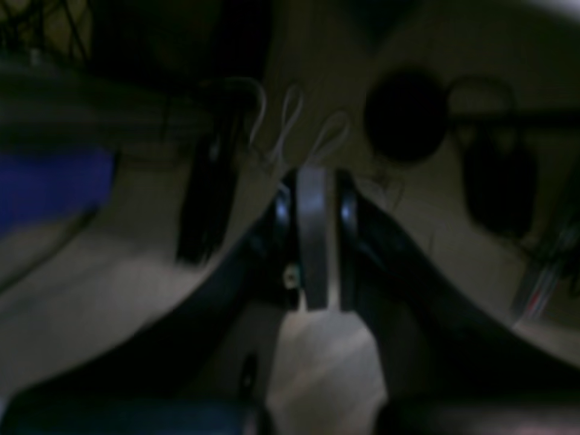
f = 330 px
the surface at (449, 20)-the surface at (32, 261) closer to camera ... surface at (449, 20)
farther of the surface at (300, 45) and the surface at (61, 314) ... surface at (61, 314)
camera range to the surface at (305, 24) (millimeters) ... 636
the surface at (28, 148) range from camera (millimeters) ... 243
